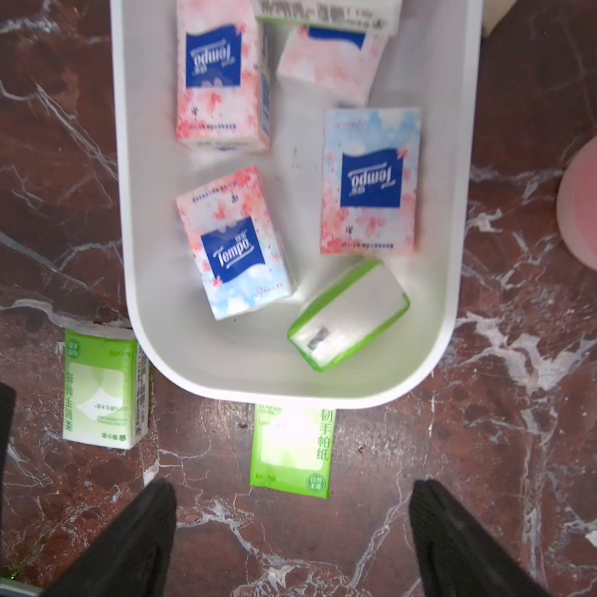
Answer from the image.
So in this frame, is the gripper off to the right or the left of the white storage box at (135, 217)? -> Right
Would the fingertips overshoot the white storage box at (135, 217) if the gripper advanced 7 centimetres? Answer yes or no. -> No
